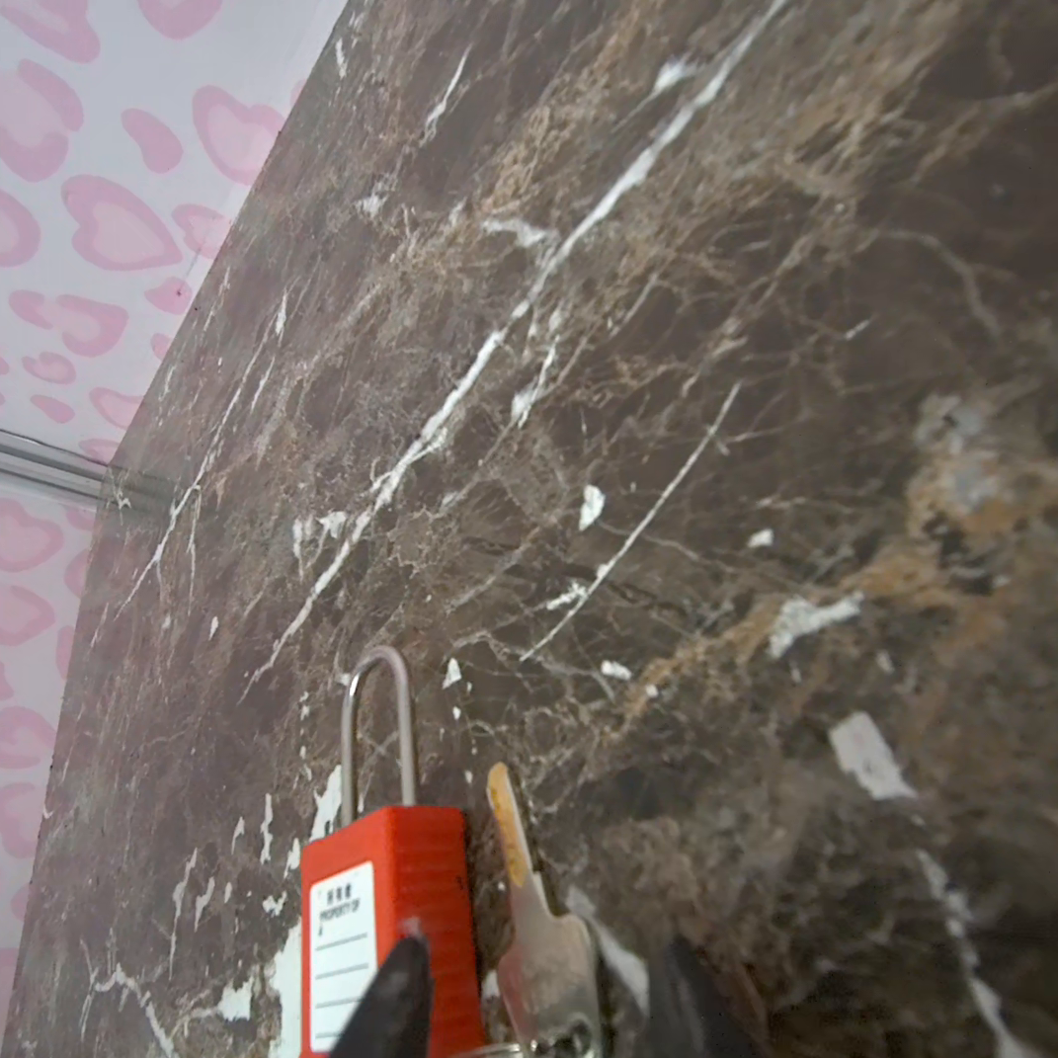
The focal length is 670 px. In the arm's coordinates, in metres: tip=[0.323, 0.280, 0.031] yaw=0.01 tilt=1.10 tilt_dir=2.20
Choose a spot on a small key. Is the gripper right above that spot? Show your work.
Small key: pixel (548, 969)
Spot straight below the gripper: (626, 958)
Gap right in the image ≈ -0.017 m
Gap up in the image ≈ -0.004 m
Image right, in the arm's axes = (cos(yaw), sin(yaw)) = (cos(0.01), sin(0.01)) = (1.000, 0.010)
Image up, in the arm's axes = (-sin(yaw), cos(yaw)) = (-0.010, 1.000)
Move = gap right * image right + gap up * image up = -0.017 * (1.000, 0.010) + (-0.004) * (-0.010, 1.000) = (-0.017, -0.004) m
New position = tip + move = (0.323, 0.280) + (-0.017, -0.004) = (0.306, 0.276) m
Distance to move = sqrt((-0.017)^2 + (-0.004)^2) = 0.017 m
Lined up (within 0.02 m)? 0.017 < 0.02, so yes
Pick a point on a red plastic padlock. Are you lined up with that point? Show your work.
Red plastic padlock: pixel (383, 874)
Spot straight below the gripper: (626, 958)
Gap right in the image ≈ -0.042 m
Gap up in the image ≈ 0.011 m
Image right, in the arm's axes = (cos(yaw), sin(yaw)) = (cos(0.01), sin(0.01)) = (1.000, 0.010)
Image up, in the arm's axes = (-sin(yaw), cos(yaw)) = (-0.010, 1.000)
Move = gap right * image right + gap up * image up = -0.042 * (1.000, 0.010) + 0.011 * (-0.010, 1.000) = (-0.042, 0.011) m
New position = tip + move = (0.323, 0.280) + (-0.042, 0.011) = (0.281, 0.291) m
Distance to move = sqrt((-0.042)^2 + 0.011^2) = 0.043 m
Lined up (within 0.02 m)? 0.043 >= 0.02, so no
